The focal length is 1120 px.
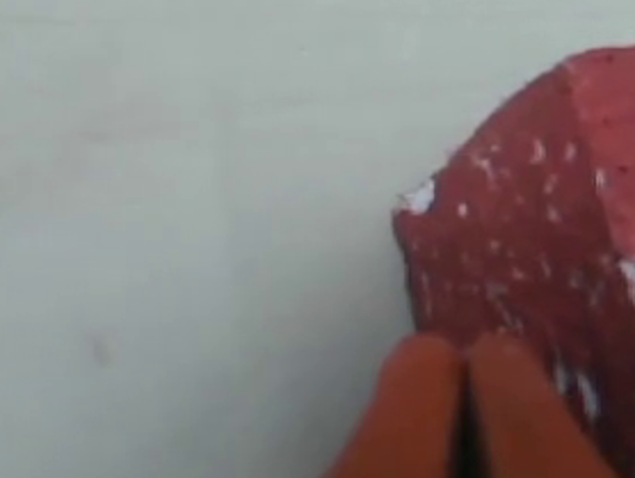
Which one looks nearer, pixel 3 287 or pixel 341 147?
pixel 3 287

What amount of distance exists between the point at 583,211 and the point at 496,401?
2.2cm

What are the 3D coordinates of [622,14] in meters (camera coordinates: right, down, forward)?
(0.053, -0.039, 0.188)

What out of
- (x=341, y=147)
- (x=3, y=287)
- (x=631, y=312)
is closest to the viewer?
(x=631, y=312)

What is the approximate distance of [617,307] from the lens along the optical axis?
4.14 inches

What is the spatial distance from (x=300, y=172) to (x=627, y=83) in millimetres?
57

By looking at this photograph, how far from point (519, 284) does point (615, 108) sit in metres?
0.025

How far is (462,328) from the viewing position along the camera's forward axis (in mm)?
140

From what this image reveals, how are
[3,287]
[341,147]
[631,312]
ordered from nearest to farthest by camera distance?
[631,312] < [3,287] < [341,147]

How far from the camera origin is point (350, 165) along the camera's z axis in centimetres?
16.0

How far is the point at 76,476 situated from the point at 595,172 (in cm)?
6.9

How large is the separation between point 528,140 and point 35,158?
6.3cm

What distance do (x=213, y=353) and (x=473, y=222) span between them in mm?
37

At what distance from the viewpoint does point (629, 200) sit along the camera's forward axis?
10.6 centimetres

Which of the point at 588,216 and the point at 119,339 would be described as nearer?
the point at 588,216

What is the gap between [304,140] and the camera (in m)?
0.158

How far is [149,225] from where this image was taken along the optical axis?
0.147 meters

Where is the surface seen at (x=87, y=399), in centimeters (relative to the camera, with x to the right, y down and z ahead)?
(-2.6, 1.8, 13.8)

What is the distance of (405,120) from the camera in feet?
0.543

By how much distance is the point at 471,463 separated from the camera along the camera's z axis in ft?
0.326

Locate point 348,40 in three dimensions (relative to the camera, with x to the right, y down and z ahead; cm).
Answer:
(0.4, -3.0, 16.6)

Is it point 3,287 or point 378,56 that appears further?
point 378,56

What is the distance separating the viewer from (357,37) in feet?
0.547
